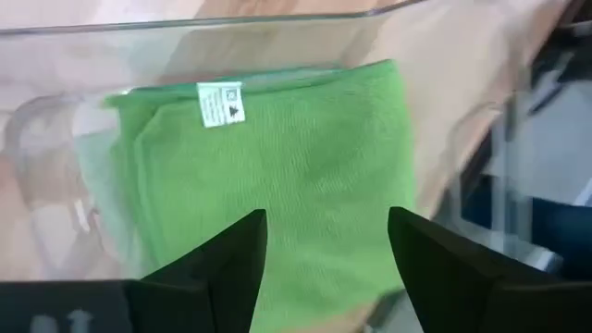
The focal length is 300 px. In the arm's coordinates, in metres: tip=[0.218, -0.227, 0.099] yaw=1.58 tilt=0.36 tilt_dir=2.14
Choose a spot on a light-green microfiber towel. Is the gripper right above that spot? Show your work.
Light-green microfiber towel: pixel (311, 162)
Where the gripper would land: (273, 179)
Offset right in the image ≈ 0.025 m
Offset up in the image ≈ 0.011 m
Image right, in the arm's axes = (cos(yaw), sin(yaw)) = (cos(1.58), sin(1.58)) = (-0.009, 1.000)
Image up, in the arm's axes = (-sin(yaw), cos(yaw)) = (-1.000, -0.009)
Move = offset right × image right + offset up × image up = 0.025 × (-0.009, 1.000) + 0.011 × (-1.000, -0.009) = (-0.011, 0.025) m
New position = tip + move = (0.218, -0.227) + (-0.011, 0.025) = (0.207, -0.202) m
Length of the move = √((-0.011)² + 0.025²) = 0.027 m
Lined up (within 0.02 m)? 0.027 ≥ 0.02, so no
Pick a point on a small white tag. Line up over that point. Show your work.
Small white tag: pixel (220, 98)
Where the gripper would land: (273, 179)
Offset right in the image ≈ -0.031 m
Offset up in the image ≈ 0.050 m
Image right, in the arm's axes = (cos(yaw), sin(yaw)) = (cos(1.58), sin(1.58)) = (-0.009, 1.000)
Image up, in the arm's axes = (-sin(yaw), cos(yaw)) = (-1.000, -0.009)
Move = offset right × image right + offset up × image up = -0.031 × (-0.009, 1.000) + 0.050 × (-1.000, -0.009) = (-0.050, -0.031) m
New position = tip + move = (0.218, -0.227) + (-0.050, -0.031) = (0.168, -0.258) m
Length of the move = √((-0.050)² + (-0.031)²) = 0.059 m
Lined up before the move (within 0.02 m)? 0.059 ≥ 0.02, so no
